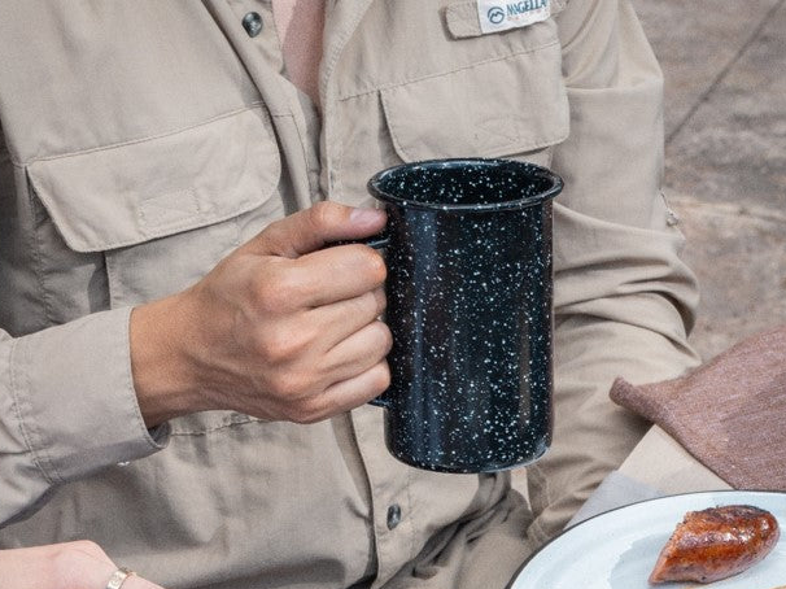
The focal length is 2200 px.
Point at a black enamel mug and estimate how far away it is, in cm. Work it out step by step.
Pixel: (468, 312)
Edge pixels: (468, 158), (471, 472)
Span in pixels = sqrt((471 - 468)**2 + (472 - 158)**2) = 314 px
Real span ~ 13.8 cm
Depth = focal length * real span / span in pixels = 2200 * 13.8 / 314 = 96.7 cm
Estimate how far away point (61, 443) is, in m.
1.119
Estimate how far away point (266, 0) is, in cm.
123.0
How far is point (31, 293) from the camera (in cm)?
123.8
